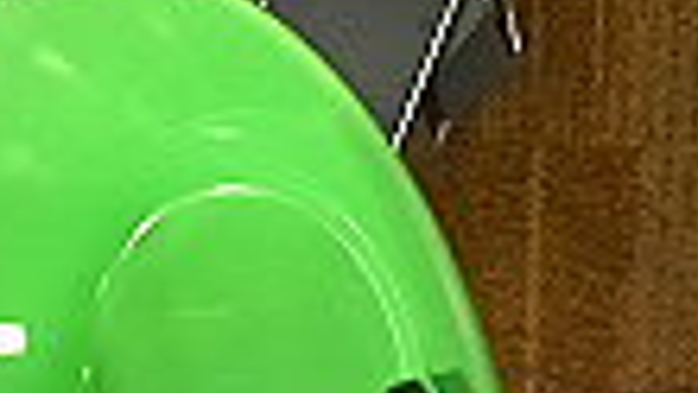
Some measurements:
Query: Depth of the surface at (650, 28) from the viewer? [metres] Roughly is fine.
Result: 0.63 metres
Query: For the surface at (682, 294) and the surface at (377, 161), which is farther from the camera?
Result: The surface at (682, 294)
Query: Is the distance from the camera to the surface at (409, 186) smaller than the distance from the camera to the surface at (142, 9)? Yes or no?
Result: Yes
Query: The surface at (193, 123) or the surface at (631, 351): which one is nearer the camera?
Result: The surface at (193, 123)
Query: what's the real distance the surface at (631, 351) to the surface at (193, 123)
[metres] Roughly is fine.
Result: 0.68 metres
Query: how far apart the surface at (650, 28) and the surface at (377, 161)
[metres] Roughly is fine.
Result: 0.63 metres
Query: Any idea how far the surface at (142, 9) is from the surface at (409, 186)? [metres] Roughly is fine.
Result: 0.09 metres
